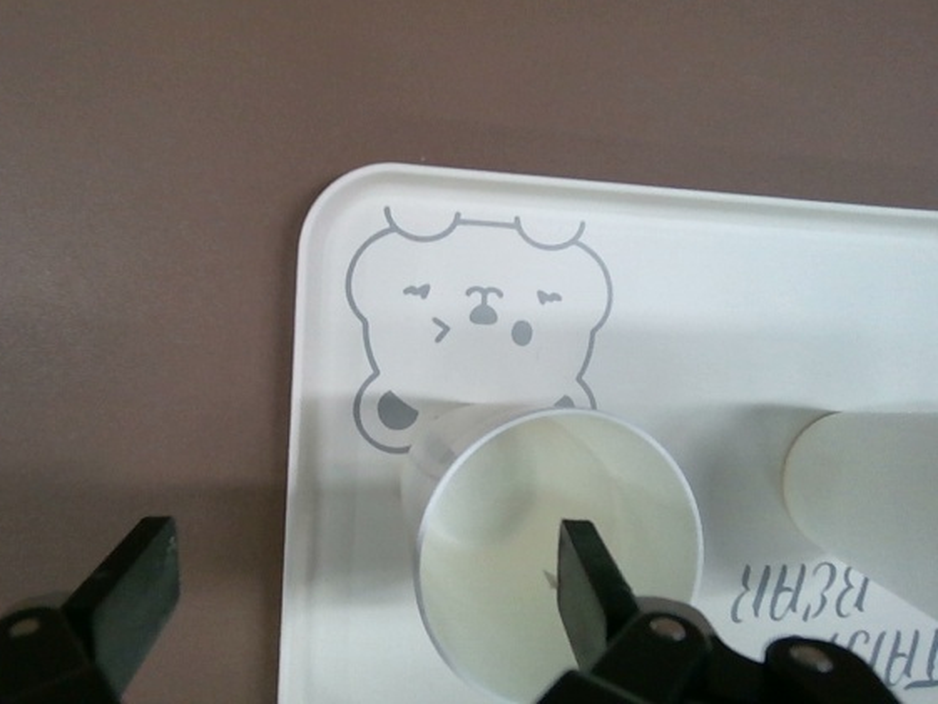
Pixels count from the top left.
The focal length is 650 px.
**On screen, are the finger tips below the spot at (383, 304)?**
yes

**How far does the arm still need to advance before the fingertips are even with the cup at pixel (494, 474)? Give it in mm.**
about 79mm

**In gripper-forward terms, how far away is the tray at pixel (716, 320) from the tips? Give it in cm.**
about 10.2cm

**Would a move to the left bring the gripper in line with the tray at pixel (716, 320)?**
no

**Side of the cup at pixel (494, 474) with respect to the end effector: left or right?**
right

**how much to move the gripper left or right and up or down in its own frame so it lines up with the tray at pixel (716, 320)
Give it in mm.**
135mm right and 49mm up

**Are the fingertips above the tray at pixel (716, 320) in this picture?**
no

